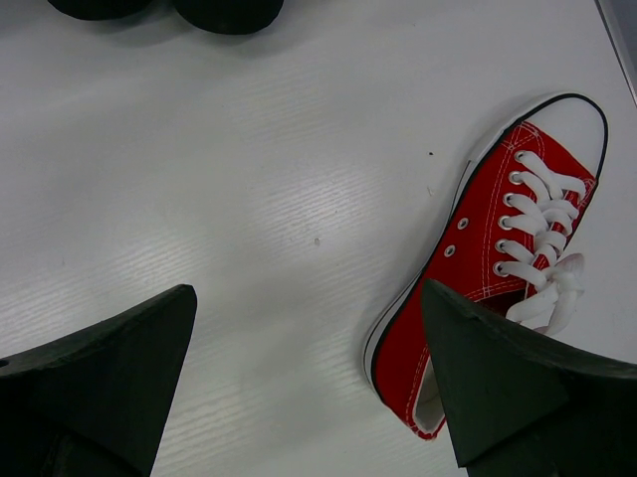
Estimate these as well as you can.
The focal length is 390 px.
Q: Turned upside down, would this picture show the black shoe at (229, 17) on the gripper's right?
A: Yes
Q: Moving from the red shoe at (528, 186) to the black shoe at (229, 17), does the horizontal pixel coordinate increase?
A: No
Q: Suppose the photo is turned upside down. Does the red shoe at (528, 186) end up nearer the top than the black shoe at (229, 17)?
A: Yes
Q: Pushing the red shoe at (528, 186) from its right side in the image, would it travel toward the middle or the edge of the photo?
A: The middle
